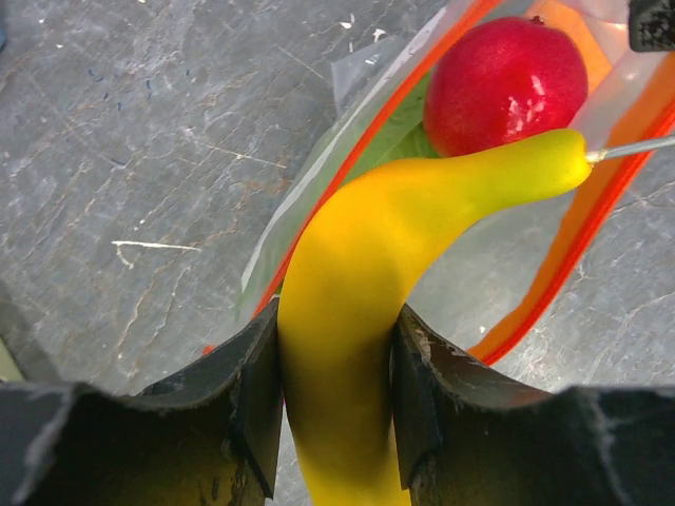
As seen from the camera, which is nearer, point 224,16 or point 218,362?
point 218,362

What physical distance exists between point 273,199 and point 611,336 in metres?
0.268

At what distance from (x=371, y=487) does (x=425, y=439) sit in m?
0.060

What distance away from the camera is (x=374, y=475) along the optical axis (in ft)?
0.400

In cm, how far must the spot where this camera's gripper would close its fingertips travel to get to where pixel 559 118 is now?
13.8

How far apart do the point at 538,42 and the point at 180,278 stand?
0.270 meters

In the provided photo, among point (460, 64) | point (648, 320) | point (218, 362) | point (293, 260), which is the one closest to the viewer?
point (218, 362)

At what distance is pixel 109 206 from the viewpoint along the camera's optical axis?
311 mm

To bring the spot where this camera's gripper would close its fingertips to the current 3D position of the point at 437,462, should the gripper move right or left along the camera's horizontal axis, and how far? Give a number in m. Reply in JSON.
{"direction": "right", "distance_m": 0.018}

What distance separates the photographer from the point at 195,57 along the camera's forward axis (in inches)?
12.21

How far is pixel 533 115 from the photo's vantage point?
18.7 centimetres

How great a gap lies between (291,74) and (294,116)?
32 mm

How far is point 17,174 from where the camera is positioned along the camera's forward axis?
0.314 m

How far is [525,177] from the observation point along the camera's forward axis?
0.087m

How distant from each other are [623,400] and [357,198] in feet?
0.245

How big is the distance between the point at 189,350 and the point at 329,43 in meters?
0.253

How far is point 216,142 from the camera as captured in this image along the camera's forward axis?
1.013 ft

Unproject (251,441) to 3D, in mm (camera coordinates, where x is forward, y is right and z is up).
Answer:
(79, -18, -37)

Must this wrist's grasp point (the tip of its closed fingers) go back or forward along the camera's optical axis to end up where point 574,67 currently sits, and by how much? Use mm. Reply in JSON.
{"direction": "forward", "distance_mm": 40}

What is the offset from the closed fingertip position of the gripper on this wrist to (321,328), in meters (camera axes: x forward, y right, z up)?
(-0.042, -0.004, -0.001)

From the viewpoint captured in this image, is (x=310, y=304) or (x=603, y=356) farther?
(x=603, y=356)

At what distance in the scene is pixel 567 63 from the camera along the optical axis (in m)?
0.187

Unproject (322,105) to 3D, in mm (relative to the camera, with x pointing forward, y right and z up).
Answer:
(306, -16, 109)

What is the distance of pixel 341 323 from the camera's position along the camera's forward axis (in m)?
0.106

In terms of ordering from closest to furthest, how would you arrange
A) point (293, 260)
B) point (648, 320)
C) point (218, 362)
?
point (218, 362)
point (293, 260)
point (648, 320)

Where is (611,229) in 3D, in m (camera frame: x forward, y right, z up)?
(0.299, 0.196, 0.017)

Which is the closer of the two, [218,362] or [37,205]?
[218,362]
